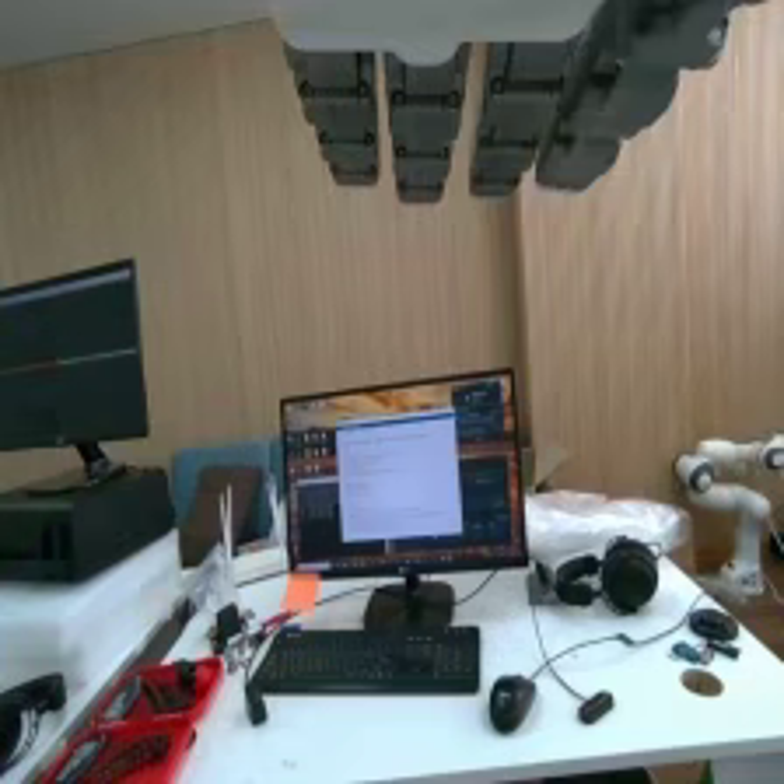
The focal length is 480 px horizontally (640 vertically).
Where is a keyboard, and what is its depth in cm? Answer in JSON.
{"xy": [432, 659], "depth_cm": 89.7}
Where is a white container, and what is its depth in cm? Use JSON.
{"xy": [82, 631], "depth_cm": 99.4}
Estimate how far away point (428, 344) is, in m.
2.63
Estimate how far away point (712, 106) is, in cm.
239.1
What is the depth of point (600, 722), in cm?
73.7
